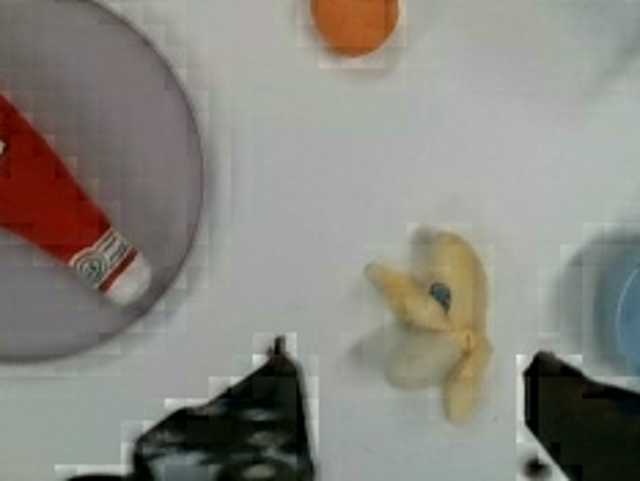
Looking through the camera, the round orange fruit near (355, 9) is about 58 centimetres away.
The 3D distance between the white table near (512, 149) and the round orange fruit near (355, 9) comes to 14 centimetres.
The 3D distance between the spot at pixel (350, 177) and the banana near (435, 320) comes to 11 centimetres.
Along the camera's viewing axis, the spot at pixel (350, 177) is 58 centimetres out.
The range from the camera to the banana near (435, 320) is 58 centimetres.
